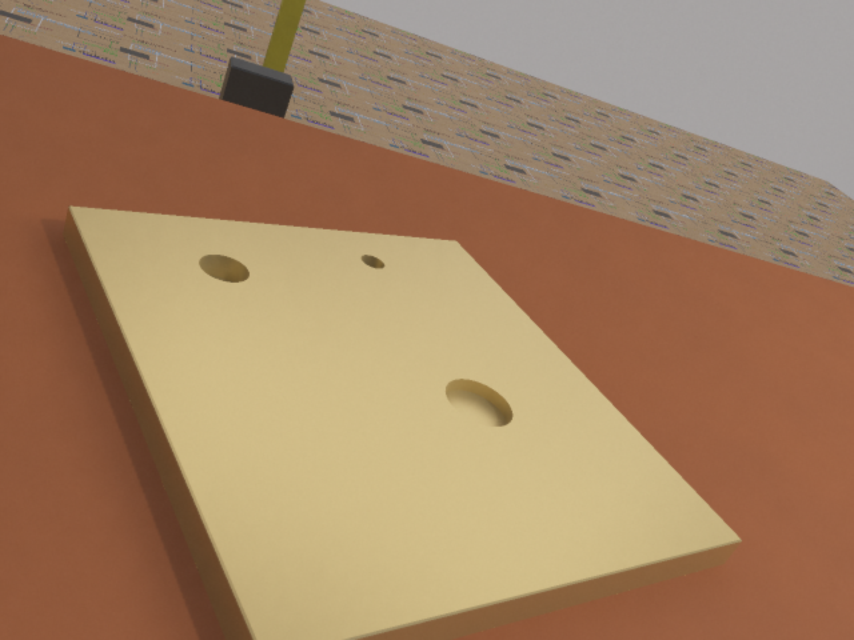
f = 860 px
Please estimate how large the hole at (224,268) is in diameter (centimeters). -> 2
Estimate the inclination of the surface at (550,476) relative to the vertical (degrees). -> 90
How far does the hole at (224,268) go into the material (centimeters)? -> 1
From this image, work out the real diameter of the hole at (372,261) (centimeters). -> 1
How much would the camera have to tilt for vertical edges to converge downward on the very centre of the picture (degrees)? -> 62
